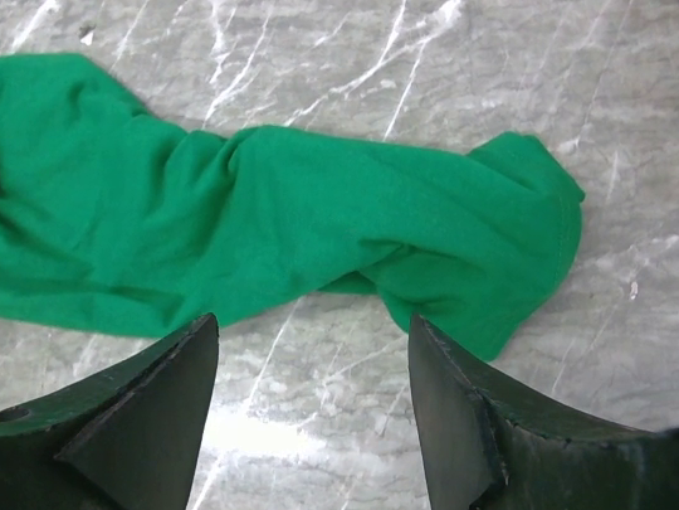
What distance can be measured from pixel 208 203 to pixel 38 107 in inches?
5.74

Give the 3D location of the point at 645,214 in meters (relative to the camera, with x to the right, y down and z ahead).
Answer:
(0.162, -0.021, 0.263)

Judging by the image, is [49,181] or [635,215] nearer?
[635,215]

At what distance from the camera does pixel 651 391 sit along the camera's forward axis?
253 millimetres

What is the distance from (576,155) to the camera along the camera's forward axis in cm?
27.2

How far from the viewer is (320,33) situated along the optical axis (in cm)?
30.1

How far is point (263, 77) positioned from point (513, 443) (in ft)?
0.92

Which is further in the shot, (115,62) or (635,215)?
(115,62)

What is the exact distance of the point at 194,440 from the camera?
0.12 meters

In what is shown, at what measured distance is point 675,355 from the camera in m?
0.25

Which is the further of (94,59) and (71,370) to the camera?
(94,59)

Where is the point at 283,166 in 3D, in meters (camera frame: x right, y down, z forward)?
(-0.027, -0.043, 0.243)

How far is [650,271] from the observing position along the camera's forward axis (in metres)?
0.26

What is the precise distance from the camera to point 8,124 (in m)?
0.32

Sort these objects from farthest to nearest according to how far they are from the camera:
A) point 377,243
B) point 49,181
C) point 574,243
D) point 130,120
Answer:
point 49,181
point 130,120
point 574,243
point 377,243

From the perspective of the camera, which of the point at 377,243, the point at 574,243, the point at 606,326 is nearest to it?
the point at 377,243

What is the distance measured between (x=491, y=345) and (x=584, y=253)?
7.3 centimetres

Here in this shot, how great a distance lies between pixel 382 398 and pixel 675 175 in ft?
0.64

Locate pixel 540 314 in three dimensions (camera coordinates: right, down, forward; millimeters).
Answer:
(107, 32, 265)

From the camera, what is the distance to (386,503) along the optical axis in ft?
0.87

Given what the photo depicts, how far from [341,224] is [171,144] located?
11.5 centimetres

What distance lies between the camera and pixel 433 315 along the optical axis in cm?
24.1

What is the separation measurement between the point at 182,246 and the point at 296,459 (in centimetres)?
13.5
